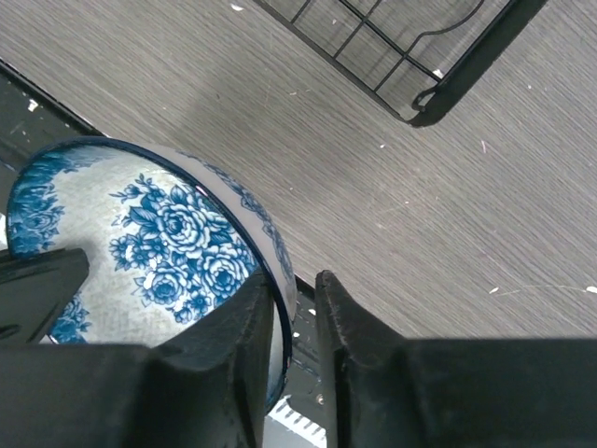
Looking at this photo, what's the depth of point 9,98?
31.3 centimetres
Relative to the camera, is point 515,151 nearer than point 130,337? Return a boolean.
false
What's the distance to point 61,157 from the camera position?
13.9 centimetres
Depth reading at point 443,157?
30.6 centimetres
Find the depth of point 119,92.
30.7 centimetres
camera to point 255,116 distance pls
30.6 centimetres
